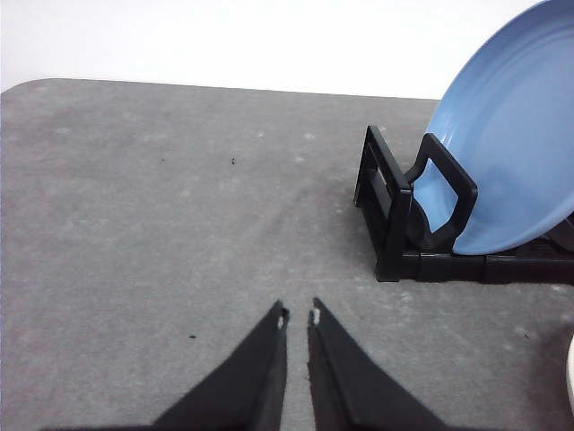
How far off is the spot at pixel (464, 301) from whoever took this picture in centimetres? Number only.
30.0

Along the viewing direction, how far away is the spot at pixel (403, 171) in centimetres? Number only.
48.0

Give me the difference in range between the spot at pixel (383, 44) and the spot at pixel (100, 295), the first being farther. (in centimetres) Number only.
40.0

